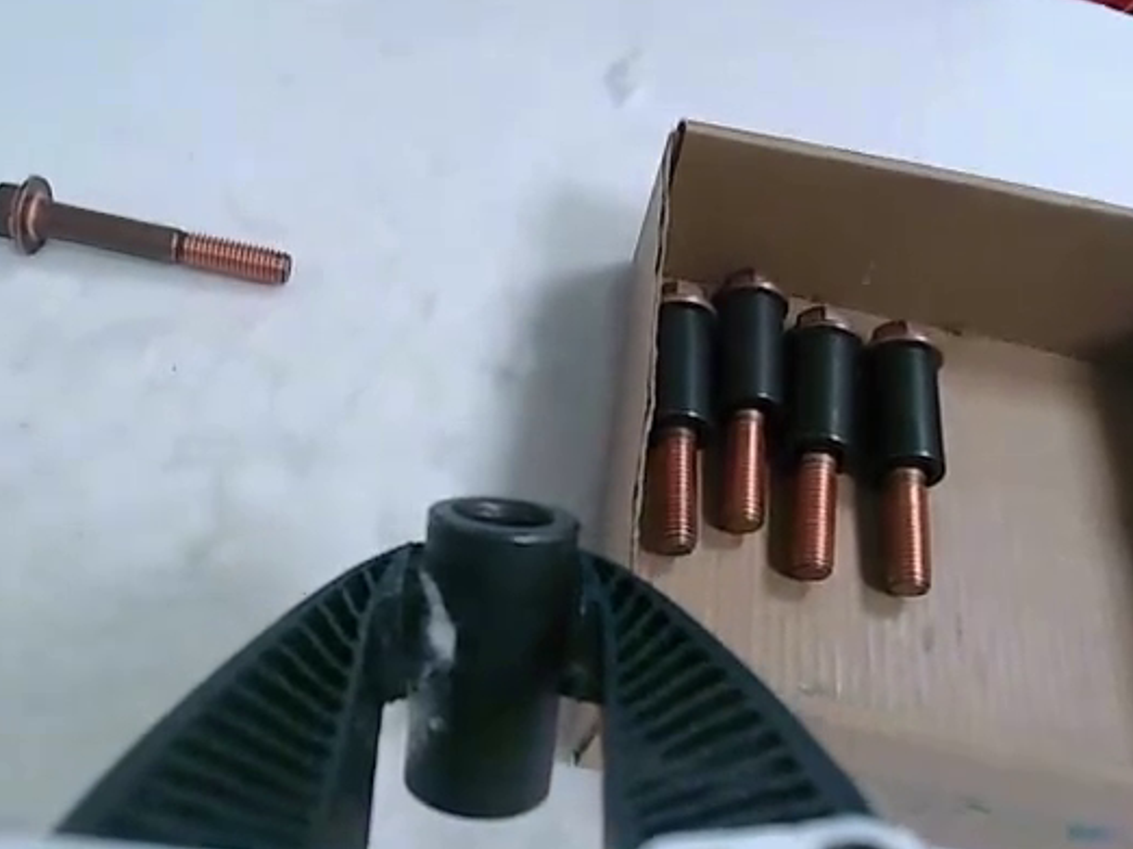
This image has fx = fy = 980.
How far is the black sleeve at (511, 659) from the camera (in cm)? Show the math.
Actual span ~ 1.8 cm
Endpoints: (425, 652), (563, 664)
Span in pixels = sqrt((563 - 425)**2 + (664 - 652)**2) = 139 px
Depth = focal length * actual span / span in pixels = 980 * 1.8 / 139 = 12.7 cm
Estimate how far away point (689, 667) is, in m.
0.106
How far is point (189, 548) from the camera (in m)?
0.215
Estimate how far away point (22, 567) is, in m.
0.208
